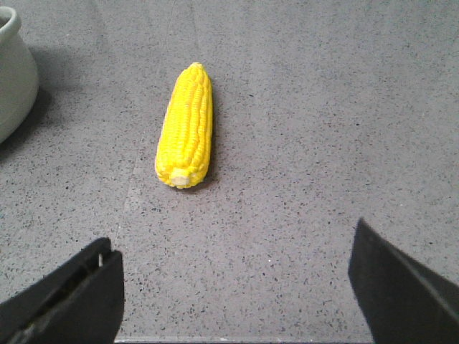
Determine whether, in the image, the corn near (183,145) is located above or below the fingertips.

Above

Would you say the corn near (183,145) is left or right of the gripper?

Left

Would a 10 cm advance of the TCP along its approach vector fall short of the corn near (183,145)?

Yes

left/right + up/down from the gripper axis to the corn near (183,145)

Left 4.4 cm, then down 2.5 cm

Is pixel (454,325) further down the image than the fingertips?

Yes

